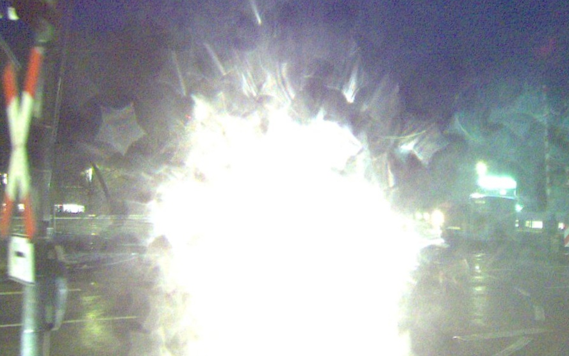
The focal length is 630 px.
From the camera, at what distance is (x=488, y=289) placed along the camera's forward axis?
11.9m

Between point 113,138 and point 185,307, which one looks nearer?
point 185,307

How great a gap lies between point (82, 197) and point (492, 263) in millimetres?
39359

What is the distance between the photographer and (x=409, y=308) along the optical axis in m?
9.93

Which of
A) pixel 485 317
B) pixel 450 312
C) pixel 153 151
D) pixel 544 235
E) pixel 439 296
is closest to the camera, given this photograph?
pixel 485 317

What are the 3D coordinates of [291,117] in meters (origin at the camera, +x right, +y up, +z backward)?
(0.60, 5.26, -57.84)

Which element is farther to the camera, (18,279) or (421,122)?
(421,122)

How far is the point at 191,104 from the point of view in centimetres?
4975

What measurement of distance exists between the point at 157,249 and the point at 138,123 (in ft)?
118

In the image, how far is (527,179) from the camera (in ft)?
75.3

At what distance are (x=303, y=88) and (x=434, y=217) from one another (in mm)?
18837

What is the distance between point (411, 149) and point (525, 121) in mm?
48431

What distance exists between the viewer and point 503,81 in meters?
23.0

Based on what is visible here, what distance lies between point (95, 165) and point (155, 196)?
6.08m

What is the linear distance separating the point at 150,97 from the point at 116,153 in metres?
5.73

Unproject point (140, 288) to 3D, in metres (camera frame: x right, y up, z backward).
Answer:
(-2.60, -1.91, -11.14)

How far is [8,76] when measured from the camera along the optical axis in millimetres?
4502

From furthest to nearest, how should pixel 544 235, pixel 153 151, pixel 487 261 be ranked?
pixel 153 151 > pixel 544 235 > pixel 487 261

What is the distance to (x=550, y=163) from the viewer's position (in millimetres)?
22405

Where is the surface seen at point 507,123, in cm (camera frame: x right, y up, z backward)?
(803, 186, -2310)

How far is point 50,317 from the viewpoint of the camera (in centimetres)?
846

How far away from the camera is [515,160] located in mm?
22953

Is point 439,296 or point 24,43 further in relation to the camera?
point 439,296
